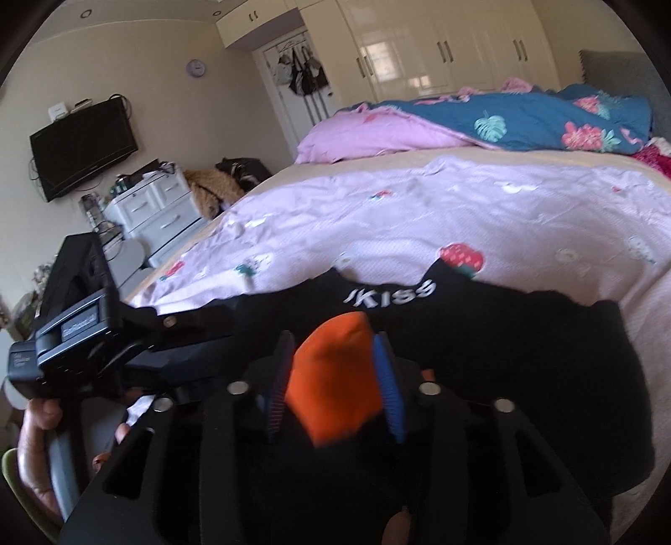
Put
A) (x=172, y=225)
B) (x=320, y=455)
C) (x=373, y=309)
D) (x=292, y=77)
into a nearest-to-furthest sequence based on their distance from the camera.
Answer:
(x=320, y=455), (x=373, y=309), (x=172, y=225), (x=292, y=77)

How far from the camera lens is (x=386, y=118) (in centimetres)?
93.5

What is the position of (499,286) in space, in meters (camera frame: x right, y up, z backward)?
(0.158, -0.010, -0.209)

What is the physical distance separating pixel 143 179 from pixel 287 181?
3.386ft

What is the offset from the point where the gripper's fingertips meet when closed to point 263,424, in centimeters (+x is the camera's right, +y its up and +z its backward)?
(-2.2, -0.8, 6.4)

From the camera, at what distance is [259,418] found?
0.067m

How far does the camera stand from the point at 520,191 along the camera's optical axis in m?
0.349

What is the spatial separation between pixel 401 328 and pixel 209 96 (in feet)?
9.188

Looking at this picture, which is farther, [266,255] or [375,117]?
[375,117]

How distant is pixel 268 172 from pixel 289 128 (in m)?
1.316

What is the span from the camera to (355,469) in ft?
0.400

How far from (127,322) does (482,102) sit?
1060 mm

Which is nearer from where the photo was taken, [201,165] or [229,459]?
[229,459]

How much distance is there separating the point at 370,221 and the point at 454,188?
191mm

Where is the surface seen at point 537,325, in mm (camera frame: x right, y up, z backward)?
(161, -39, -154)

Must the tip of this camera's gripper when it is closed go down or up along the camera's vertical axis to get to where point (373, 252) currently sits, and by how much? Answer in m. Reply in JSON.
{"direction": "up", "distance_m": 0.068}

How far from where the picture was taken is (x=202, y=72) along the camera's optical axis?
1.728 meters

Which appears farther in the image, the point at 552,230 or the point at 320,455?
the point at 552,230

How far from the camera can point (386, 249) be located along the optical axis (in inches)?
13.26

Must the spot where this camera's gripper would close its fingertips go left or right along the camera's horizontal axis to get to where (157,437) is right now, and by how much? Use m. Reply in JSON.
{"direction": "left", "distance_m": 0.051}

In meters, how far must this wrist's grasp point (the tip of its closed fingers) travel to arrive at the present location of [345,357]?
0.012

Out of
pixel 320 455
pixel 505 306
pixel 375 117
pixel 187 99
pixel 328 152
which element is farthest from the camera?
pixel 187 99

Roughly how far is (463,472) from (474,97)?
1.086 metres

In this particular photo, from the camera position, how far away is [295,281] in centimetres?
34.4

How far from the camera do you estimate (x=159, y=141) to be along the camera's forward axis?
1.483 meters

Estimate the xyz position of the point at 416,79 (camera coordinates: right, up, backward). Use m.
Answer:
(0.779, 1.844, -1.805)

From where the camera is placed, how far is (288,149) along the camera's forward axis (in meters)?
3.184
